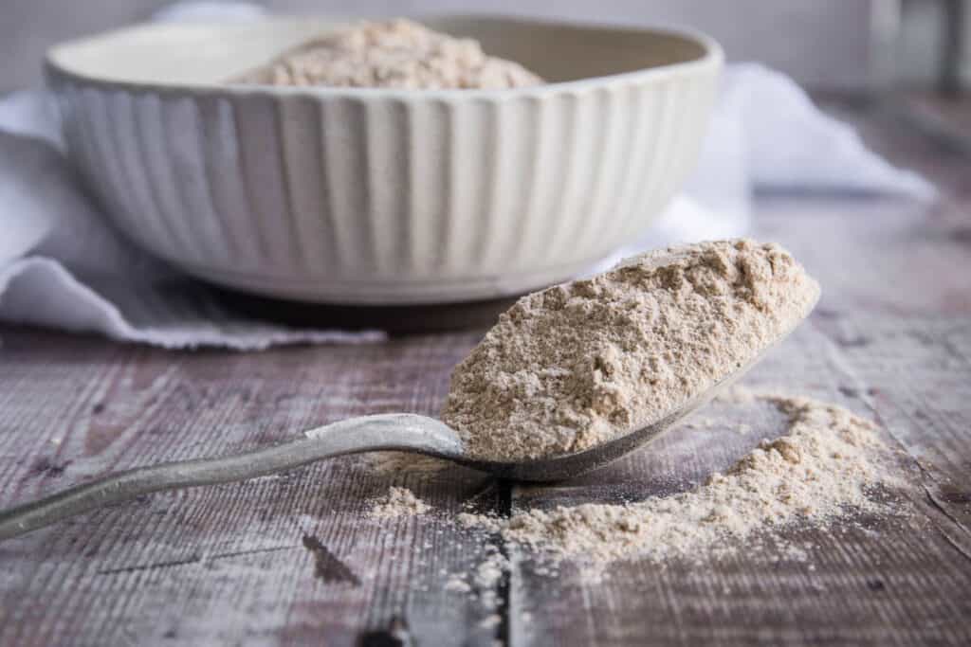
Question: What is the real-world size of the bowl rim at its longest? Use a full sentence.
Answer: End to end, the bowl rim spans about 14.6 cm.

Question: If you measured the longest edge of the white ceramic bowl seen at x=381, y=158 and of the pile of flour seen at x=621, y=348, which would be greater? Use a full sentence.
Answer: Going by longest dimension, the larger of the white ceramic bowl seen at x=381, y=158 and the pile of flour seen at x=621, y=348 is the white ceramic bowl.

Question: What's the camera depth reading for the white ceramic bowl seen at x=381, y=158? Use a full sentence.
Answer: As far as I can tell, the white ceramic bowl seen at x=381, y=158 is 36.3 cm from the camera.

